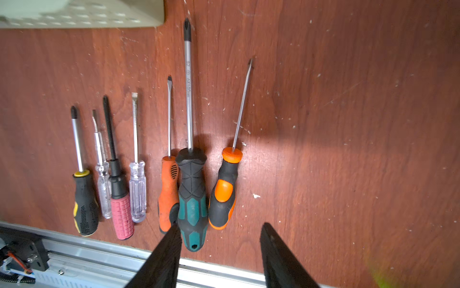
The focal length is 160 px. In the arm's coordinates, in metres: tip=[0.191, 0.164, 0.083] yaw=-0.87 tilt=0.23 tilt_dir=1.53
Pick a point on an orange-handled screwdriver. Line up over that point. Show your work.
Orange-handled screwdriver: at (168, 199)
Going straight down, the gripper lands at: (236, 179)
Error right in the picture ≈ -0.071 m
Error up in the picture ≈ -0.028 m
Picture right, in the arm's axes = (cos(yaw), sin(yaw)) = (cos(-0.87), sin(-0.87)) = (0.645, -0.764)
Picture up, in the arm's axes = (-sin(yaw), cos(yaw)) = (0.764, 0.645)
Move = error right · picture right + error up · picture up = -0.071 · (0.645, -0.764) + (-0.028) · (0.764, 0.645) = (-0.067, 0.036) m
Target = tip + move = (0.191, 0.164) + (-0.067, 0.036) = (0.124, 0.200) m
Length of the move = √((-0.067)² + 0.036²) = 0.076 m
Lined up before moving (within 0.02 m)? 0.076 ≥ 0.02, so no
